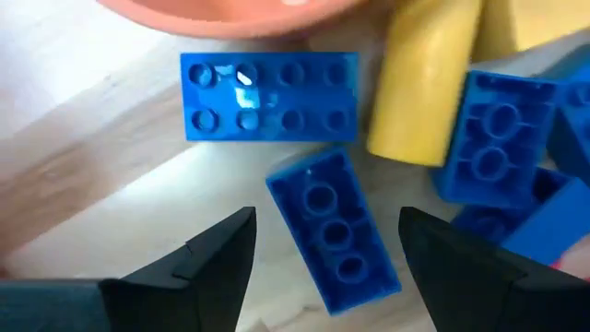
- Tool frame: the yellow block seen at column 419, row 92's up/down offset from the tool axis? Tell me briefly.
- About 4.5 centimetres up.
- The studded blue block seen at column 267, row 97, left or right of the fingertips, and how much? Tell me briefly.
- 2.1 centimetres left, approximately.
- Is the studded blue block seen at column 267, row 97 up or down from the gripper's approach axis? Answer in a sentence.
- It's up in the gripper's frame.
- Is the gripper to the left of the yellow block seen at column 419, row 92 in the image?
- Yep.
